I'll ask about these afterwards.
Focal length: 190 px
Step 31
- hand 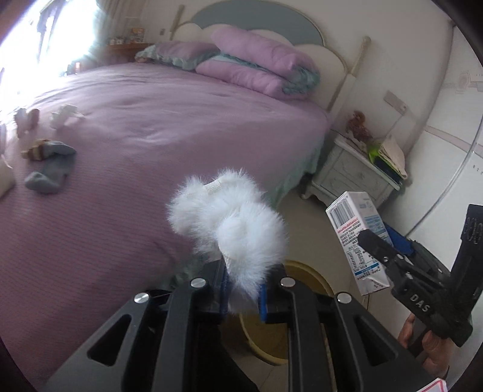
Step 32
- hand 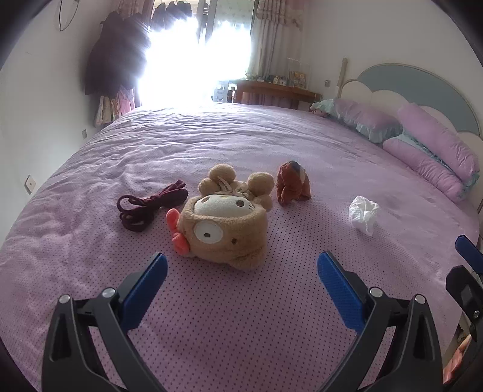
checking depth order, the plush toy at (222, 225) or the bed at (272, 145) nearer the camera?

plush toy

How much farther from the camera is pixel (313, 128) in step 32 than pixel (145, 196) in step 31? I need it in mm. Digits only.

661

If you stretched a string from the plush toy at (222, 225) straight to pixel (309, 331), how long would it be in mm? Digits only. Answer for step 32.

122

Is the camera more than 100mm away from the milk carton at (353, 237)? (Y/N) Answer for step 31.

Y.

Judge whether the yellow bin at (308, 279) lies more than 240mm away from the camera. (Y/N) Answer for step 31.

Y.

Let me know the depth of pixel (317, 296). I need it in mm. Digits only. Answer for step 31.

72

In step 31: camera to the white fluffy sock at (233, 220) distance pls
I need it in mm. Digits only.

105

